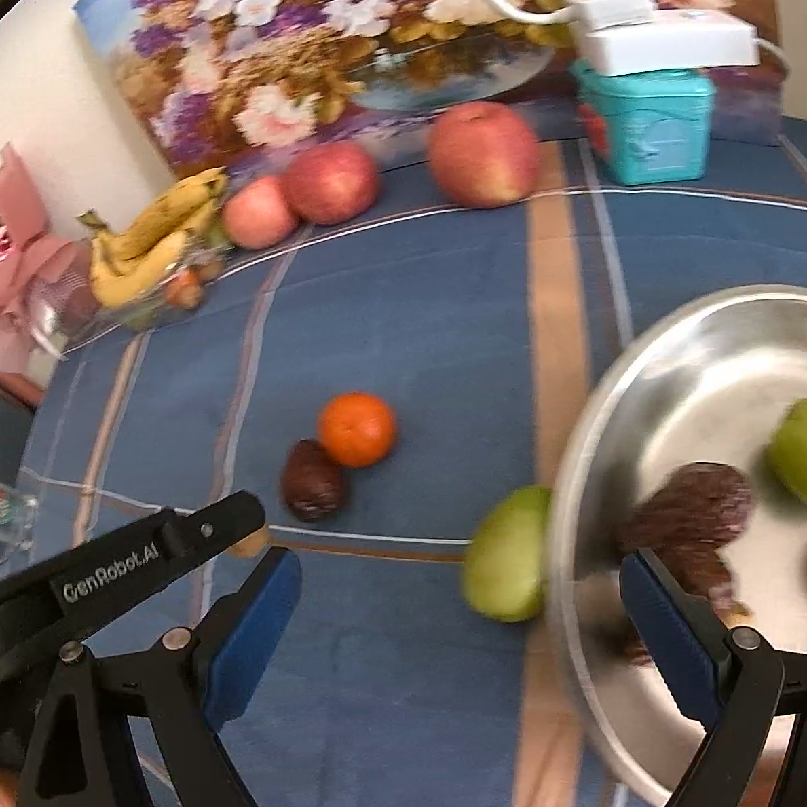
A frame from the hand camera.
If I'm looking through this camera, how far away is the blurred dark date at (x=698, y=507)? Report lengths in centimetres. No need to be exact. 13 cm
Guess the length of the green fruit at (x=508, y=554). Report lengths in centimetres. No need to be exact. 5 cm
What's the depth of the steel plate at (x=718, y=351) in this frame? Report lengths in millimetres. 158 mm
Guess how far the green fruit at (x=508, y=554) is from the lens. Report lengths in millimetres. 139 mm
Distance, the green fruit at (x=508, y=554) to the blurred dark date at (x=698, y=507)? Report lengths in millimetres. 71 mm
